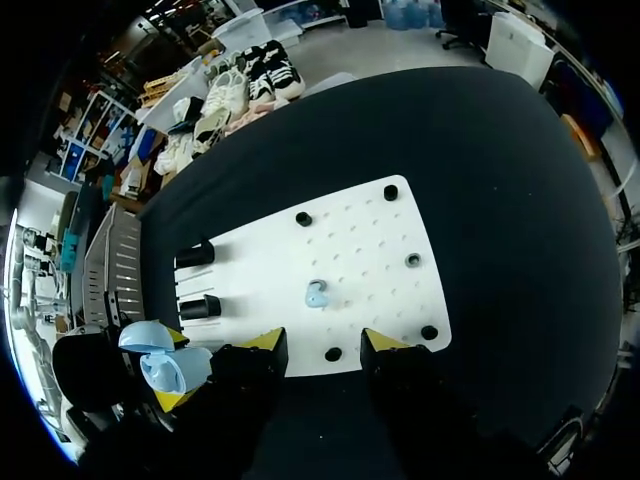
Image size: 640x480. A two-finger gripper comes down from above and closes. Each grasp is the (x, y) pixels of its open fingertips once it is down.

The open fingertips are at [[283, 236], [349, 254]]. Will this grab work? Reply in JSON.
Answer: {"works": false, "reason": "misses"}

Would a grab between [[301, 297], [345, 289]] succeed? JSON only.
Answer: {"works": true}

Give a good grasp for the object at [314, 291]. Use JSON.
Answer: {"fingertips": [[303, 296], [344, 288]]}

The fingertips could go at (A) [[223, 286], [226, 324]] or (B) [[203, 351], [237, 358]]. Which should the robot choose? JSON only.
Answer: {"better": "A", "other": "misses"}

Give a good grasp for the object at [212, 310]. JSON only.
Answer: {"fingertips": [[217, 324], [225, 285]]}

